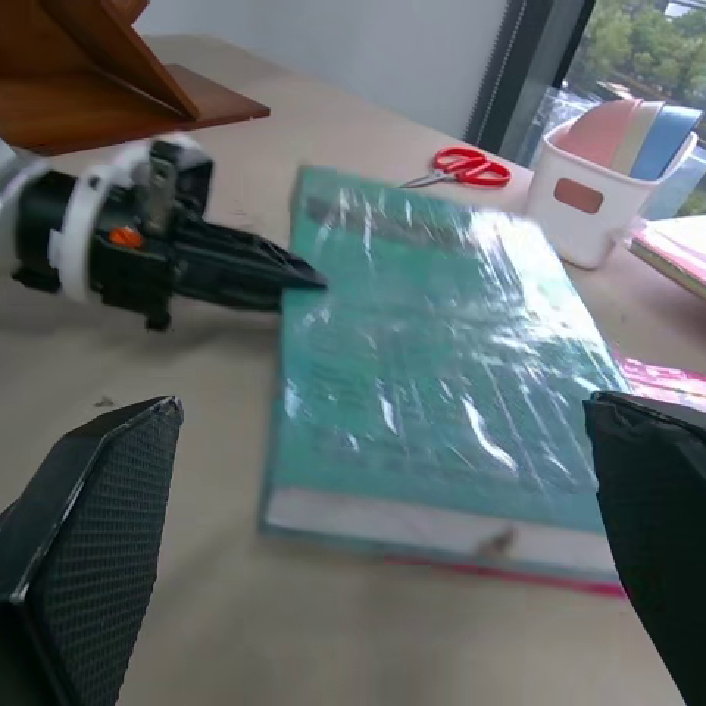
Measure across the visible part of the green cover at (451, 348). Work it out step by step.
True size ≈ 14.7 cm
Endpoints: (282, 327), (618, 370)
Apparent size = √((618 - 282)² + (370 - 327)²) = 339 px
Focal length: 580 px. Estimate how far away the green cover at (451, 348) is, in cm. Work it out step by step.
Depth = focal length · true size / apparent size = 580 · 14.7 / 339 = 25.2 cm
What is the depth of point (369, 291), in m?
0.267
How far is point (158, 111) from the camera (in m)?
0.564
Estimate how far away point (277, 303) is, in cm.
26.8
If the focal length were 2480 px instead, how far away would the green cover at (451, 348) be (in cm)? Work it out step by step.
Depth = focal length · true size / apparent size = 2480 · 14.7 / 339 = 107.5 cm
